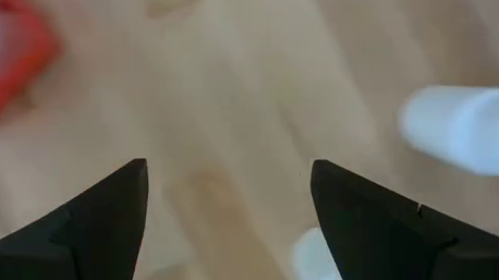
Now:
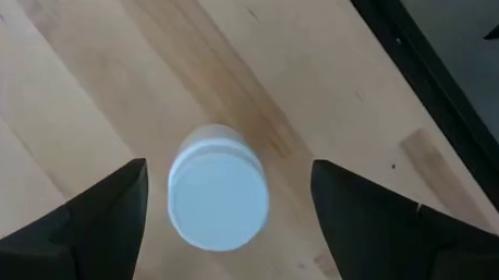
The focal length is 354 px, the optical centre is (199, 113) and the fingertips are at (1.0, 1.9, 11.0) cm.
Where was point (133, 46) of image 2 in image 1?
[385, 2]
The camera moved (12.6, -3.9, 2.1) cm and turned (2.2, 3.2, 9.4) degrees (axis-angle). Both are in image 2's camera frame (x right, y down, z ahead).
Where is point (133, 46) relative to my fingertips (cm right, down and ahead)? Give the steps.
Same point in image 1: (385, 2)
Lens distortion: small
Without the rotation = (385, 2) rotated by (-2.2, -3.2, -9.4) degrees = (340, -7)
Shift in x = 340 − 133 = 207 px
Pixels from centre = 340 − 199 = 141 px
Depth = (focal length × move right − pixels from centre × move ahead) ÷ shift = (354 × 12.6 − 141 × 2.1) ÷ 207 = (4460.4 − 296.1) ÷ 207 = 4164.3 ÷ 207 = 20.1 cm
Right of the camera = (x − centre x) × depth ÷ focal length = (133 − 199) × 20.1 ÷ 354 = -3.7 cm
Down from the camera = (y − centre y) × depth ÷ focal length = (46 − 113) × 20.1 ÷ 354 = -3.8 cm
From the fingertips = (right, down, depth) − fingertips = (-3.7, -3.8, 20.1) − (1.0, 1.9, 11.0) = (-4.7, -5.7, 9.1) cm
Between the fingers? no
